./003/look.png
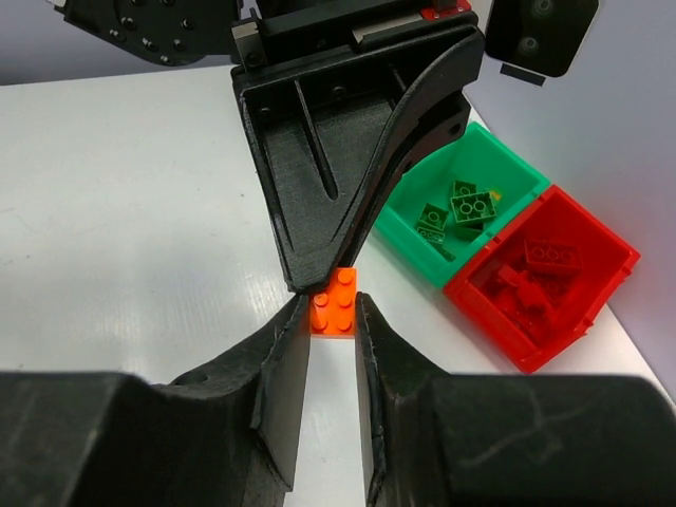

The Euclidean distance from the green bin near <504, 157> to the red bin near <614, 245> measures 15 cm.
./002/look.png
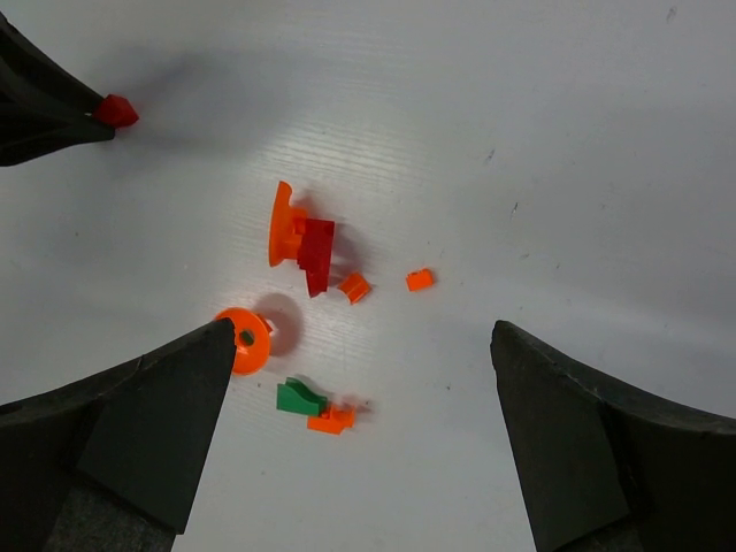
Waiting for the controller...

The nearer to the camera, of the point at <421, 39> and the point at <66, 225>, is the point at <421, 39>.
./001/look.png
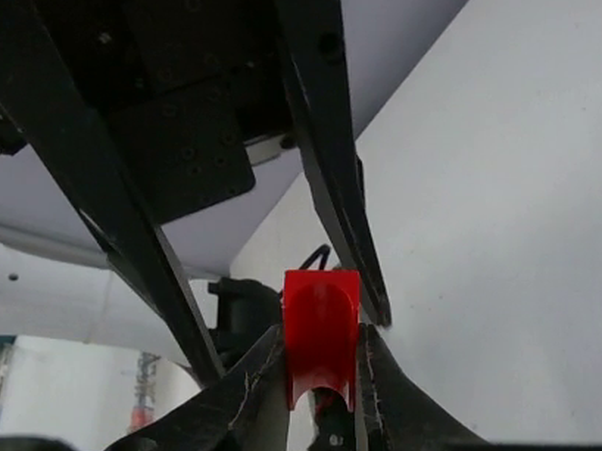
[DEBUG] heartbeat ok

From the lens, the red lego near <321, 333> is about 13 cm away.
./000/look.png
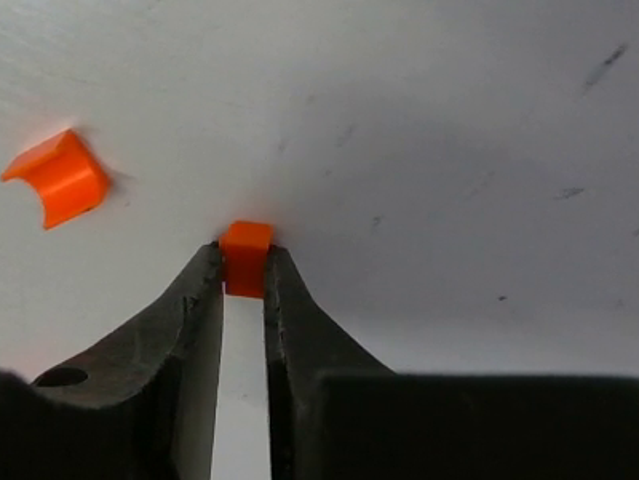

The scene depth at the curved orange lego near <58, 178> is 13 cm.
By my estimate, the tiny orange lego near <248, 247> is 14 cm from the camera.
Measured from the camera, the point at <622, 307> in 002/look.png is 27 cm away.
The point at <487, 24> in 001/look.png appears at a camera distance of 55 cm.
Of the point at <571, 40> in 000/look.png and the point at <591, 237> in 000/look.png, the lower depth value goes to the point at <571, 40> in 000/look.png.
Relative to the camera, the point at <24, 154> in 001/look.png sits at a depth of 74 cm.
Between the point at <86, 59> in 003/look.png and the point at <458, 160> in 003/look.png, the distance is 53 cm.
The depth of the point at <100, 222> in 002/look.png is 36 cm.
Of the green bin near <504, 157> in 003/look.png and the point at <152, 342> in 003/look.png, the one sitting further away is the green bin near <504, 157> in 003/look.png.
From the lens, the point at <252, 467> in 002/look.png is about 35 cm away.
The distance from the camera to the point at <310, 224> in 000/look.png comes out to 15 cm.
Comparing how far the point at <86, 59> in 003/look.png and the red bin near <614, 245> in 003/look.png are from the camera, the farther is the point at <86, 59> in 003/look.png.
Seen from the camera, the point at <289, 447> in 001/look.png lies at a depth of 7 cm.
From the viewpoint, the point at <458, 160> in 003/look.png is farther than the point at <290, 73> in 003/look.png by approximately 37 cm.
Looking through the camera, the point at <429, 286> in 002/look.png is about 30 cm away.
